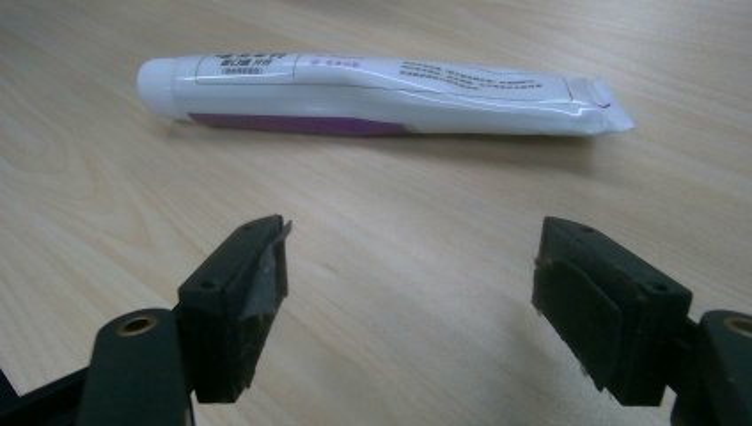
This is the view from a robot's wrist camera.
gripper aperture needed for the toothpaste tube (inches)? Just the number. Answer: 1.1
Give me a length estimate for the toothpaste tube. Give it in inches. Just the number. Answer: 7.9
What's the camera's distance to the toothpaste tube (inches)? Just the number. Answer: 5.9
